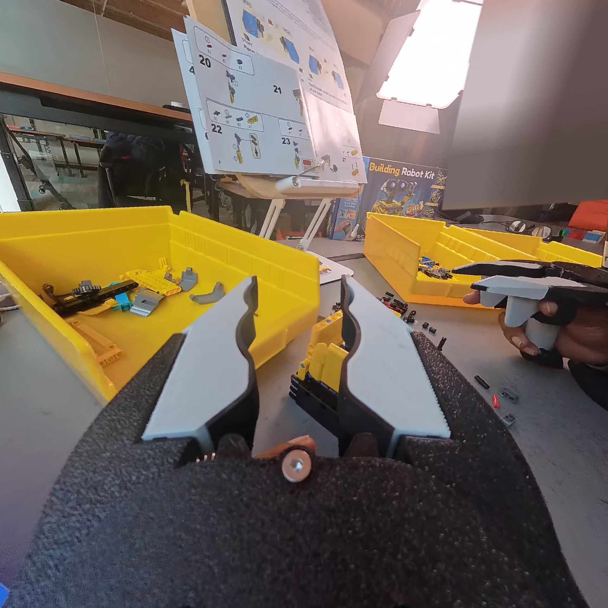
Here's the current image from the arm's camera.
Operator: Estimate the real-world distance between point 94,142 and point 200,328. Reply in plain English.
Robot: About 528.9 cm apart.
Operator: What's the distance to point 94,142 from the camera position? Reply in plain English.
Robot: Estimated at 373.0 cm.
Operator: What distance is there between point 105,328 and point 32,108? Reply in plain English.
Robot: Just about 149.8 cm.
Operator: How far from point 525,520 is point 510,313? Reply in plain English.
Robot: Around 30.2 cm.
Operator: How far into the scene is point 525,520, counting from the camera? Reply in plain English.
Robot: It's roughly 4.8 cm from the lens.
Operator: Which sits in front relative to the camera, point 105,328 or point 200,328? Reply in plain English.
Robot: Closer: point 200,328
